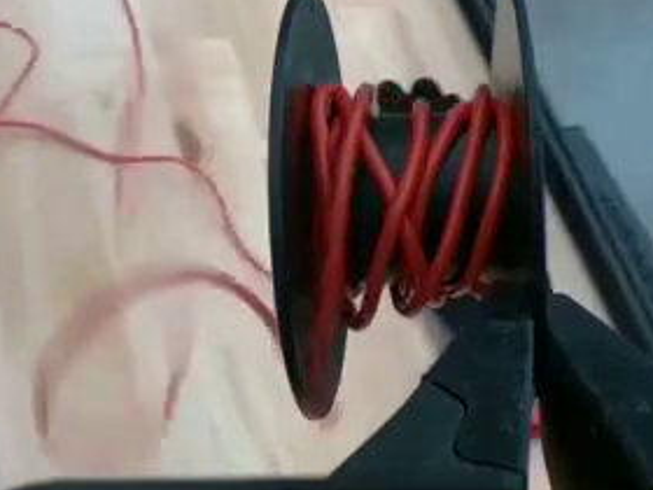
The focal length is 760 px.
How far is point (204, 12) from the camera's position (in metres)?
0.435

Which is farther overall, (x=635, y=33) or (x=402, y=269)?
(x=635, y=33)

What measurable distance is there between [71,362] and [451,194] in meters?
0.241

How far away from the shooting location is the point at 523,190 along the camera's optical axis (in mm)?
108

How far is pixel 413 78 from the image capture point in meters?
0.477

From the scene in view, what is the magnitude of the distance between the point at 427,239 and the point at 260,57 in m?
0.338

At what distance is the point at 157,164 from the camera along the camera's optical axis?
37.7cm

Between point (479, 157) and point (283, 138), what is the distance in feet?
0.097

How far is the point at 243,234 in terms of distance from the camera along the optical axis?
37.7 centimetres

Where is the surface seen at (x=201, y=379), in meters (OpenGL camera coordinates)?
(-0.050, -0.055, -0.336)

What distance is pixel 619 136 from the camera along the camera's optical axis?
1.823m

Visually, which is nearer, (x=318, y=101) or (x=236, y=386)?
(x=318, y=101)

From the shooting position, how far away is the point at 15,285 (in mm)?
328

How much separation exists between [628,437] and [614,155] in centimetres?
186.6

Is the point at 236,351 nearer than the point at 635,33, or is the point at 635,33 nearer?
the point at 236,351

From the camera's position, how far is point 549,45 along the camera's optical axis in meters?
1.890

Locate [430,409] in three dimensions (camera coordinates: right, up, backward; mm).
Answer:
(10, -15, -69)

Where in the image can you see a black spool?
[306, 206]
